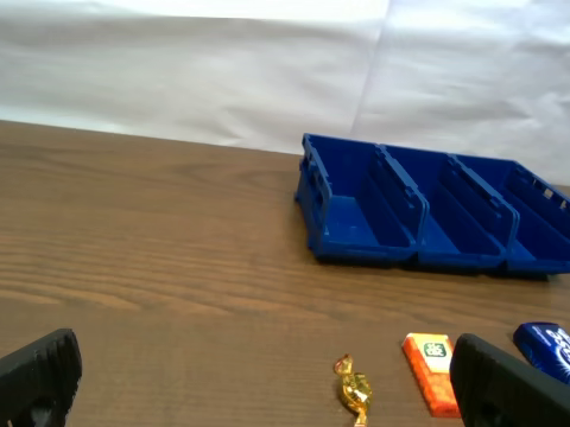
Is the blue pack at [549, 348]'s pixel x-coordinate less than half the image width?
no
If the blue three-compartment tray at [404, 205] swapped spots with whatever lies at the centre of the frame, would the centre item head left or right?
right
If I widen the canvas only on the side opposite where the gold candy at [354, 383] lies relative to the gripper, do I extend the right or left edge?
left
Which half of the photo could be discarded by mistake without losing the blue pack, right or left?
left
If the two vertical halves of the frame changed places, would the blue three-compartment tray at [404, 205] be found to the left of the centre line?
yes
